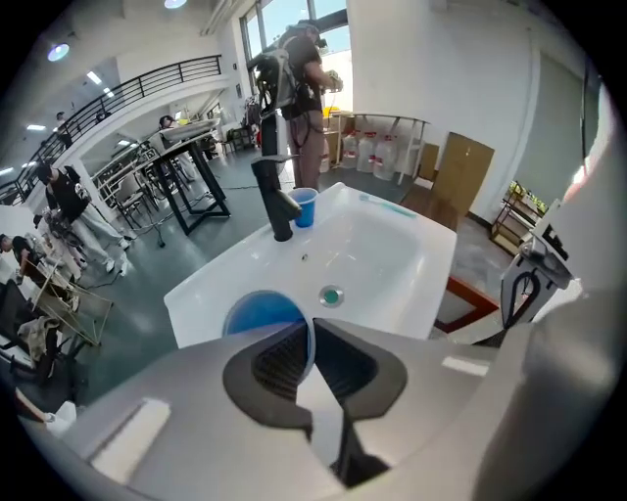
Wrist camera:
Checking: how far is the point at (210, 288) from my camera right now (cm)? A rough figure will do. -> ~26 cm
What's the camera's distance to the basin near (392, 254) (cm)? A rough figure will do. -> ~32 cm
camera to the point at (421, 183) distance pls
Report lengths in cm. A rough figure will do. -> ~171 cm
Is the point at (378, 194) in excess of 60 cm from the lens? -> Yes
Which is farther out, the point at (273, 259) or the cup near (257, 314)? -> The point at (273, 259)
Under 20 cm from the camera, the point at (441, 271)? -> No
